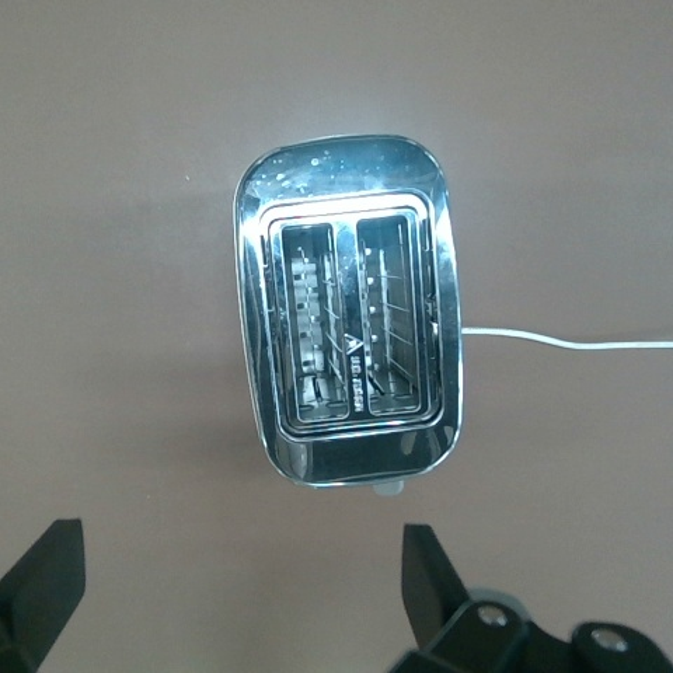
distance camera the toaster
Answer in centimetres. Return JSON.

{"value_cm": 39.0}

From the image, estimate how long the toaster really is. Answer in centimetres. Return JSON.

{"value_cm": 24.8}

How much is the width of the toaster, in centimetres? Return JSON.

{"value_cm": 15.5}

